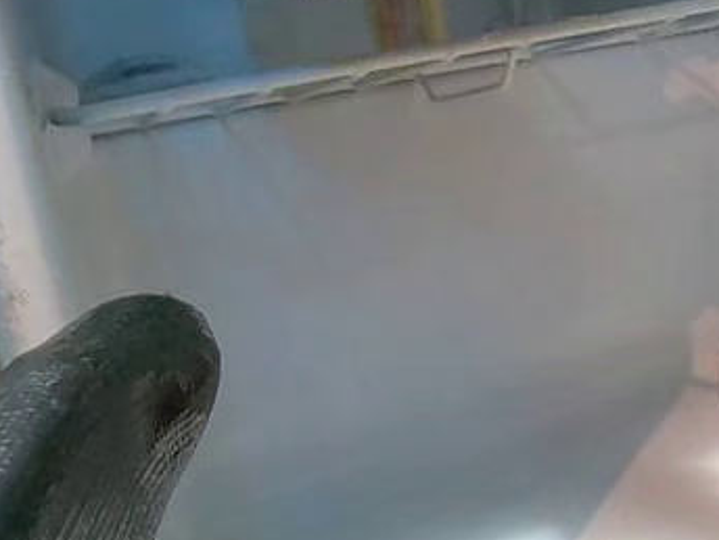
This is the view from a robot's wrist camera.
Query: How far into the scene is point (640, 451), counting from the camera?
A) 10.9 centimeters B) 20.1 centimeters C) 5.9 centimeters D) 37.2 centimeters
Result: D
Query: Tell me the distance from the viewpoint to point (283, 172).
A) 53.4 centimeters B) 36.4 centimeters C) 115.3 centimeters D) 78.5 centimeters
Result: B
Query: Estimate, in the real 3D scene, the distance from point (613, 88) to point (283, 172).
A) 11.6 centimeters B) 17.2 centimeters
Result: B
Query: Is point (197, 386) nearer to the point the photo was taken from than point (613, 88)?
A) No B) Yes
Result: B
